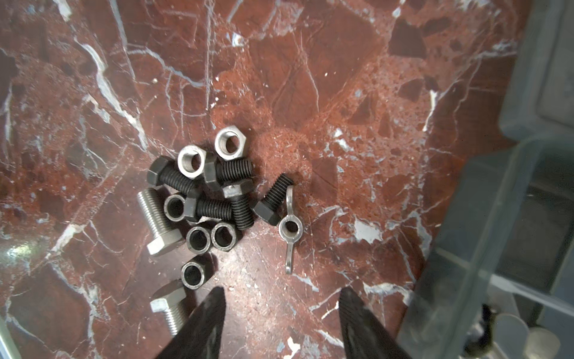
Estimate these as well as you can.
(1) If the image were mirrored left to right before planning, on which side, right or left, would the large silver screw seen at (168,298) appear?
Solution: right
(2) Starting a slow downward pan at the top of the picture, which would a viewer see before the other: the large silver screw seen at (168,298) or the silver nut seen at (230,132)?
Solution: the silver nut
